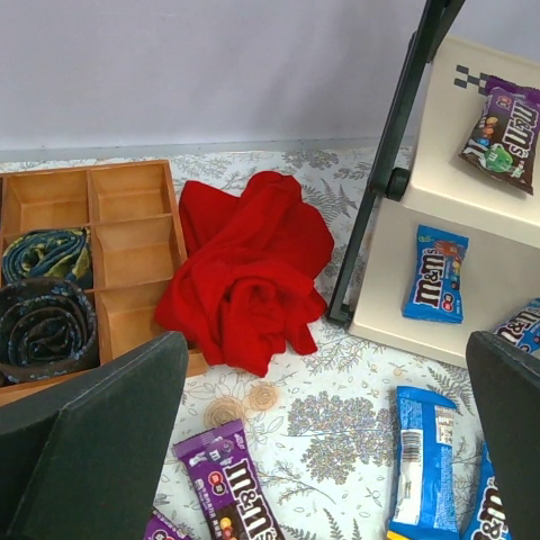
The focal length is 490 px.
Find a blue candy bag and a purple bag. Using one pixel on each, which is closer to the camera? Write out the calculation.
Blue candy bag: pixel (434, 304), depth ≈ 52.7 cm
Purple bag: pixel (213, 455), depth ≈ 42.5 cm
Compare the depths: 42.5 < 52.7
Closer to the camera: purple bag
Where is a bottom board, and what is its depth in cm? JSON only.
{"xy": [514, 272], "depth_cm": 60.1}
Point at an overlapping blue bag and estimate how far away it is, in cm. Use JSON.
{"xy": [487, 520], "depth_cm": 43.2}
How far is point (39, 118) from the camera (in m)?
0.594
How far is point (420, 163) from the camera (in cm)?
37.1
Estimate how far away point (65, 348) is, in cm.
43.3
